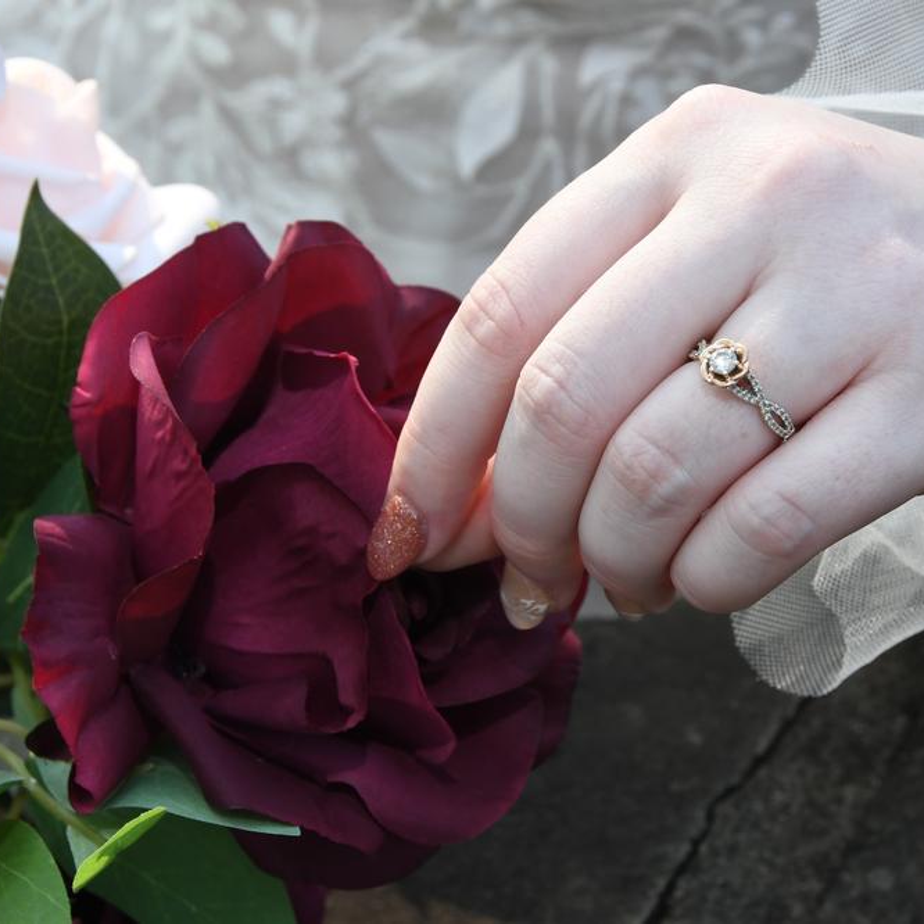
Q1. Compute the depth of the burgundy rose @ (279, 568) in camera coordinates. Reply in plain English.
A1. About 348 mm.

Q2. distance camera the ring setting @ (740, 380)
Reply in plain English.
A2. Around 329 mm.

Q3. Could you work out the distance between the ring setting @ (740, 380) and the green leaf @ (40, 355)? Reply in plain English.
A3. About 131 mm.

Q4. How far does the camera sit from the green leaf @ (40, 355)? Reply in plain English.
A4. 381 mm, roughly.

